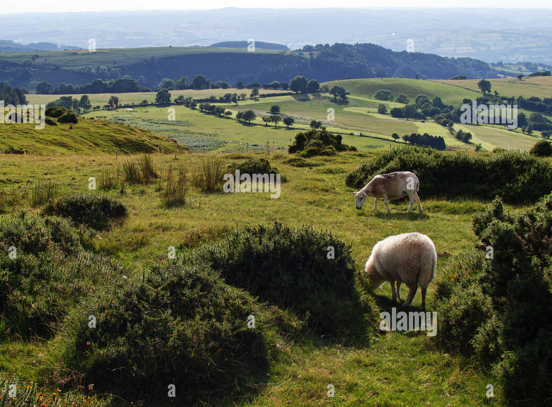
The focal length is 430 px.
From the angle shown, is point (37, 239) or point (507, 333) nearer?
point (507, 333)

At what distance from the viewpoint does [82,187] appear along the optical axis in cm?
1934

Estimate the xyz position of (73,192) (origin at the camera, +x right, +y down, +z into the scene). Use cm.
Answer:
(-881, -50, 1805)

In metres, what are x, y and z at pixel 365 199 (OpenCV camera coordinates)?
(3.51, -0.15, 17.09)

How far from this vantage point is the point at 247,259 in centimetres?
920

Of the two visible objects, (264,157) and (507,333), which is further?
(264,157)

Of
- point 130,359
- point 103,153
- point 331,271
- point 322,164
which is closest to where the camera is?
point 130,359

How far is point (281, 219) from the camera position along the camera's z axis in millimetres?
15311

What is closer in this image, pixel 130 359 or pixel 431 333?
pixel 130 359

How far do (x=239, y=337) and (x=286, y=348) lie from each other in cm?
81

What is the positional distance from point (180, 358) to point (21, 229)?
5735 mm

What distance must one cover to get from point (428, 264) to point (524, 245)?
1922 mm

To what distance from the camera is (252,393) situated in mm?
5942

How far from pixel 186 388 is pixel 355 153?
30.7 meters

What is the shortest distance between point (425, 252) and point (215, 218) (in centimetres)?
813

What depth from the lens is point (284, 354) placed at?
22.8 feet

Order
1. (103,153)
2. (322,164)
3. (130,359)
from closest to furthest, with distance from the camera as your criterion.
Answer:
(130,359) → (322,164) → (103,153)

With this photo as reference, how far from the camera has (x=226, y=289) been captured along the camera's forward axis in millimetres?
7823

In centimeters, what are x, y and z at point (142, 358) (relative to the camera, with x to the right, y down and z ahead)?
(-193, 224, 604)

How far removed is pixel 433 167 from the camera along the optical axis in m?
20.0

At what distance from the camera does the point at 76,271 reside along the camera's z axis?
886cm

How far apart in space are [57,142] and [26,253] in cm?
4443

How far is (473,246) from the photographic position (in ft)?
32.7
